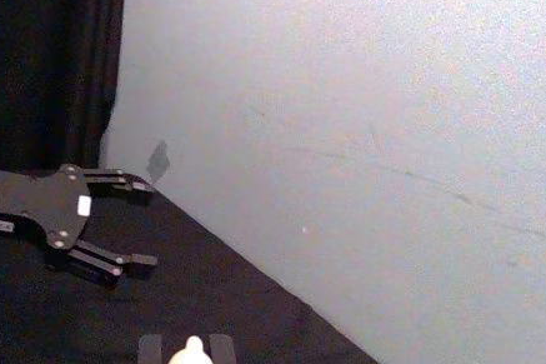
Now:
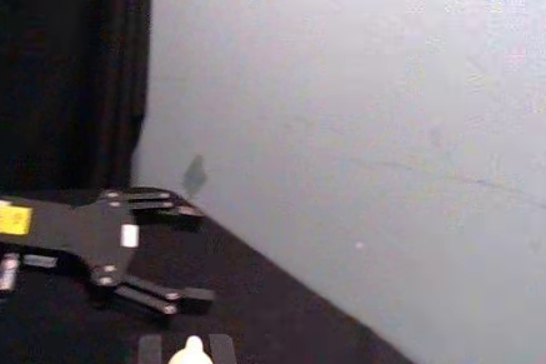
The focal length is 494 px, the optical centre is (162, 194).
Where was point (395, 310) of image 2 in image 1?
[331, 289]
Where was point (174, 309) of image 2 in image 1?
[121, 272]
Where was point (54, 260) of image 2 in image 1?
[12, 225]
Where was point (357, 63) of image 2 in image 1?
[308, 59]
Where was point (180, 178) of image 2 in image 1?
[145, 162]
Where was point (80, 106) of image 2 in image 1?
[51, 90]
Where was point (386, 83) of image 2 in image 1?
[332, 79]
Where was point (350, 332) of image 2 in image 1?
[290, 307]
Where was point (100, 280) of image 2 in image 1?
[54, 244]
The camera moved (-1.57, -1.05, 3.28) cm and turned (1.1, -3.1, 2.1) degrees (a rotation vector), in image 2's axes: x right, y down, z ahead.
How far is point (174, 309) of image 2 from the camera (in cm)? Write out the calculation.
Same point in image 1: (121, 272)
Lens distortion: small
With the camera's turn undone = (121, 272) rotated by (-1.1, 3.1, -2.1) degrees = (151, 282)
Parallax in y = 282 - 309 = -27 px
Pixels from centre = 282 - 194 = 88 px
Depth = (focal length * move down - pixels from centre * move ahead) / parallax = (494 * (-1.05) - 88 * 3.28) / (-27) = (-518.7 - 288.64) / (-27) = -807.34 / (-27) = 29.9 cm
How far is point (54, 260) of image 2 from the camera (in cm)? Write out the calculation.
Same point in image 1: (12, 225)
Lens distortion: small
With the camera's turn undone = (12, 225) rotated by (-1.1, 3.1, -2.1) degrees = (42, 239)
Parallax in y = 239 - 260 = -21 px
Pixels from centre = 239 - 194 = 45 px
Depth = (focal length * move down - pixels from centre * move ahead) / parallax = (494 * (-1.05) - 45 * 3.28) / (-21) = (-518.7 - 147.6) / (-21) = -666.3 / (-21) = 31.7 cm
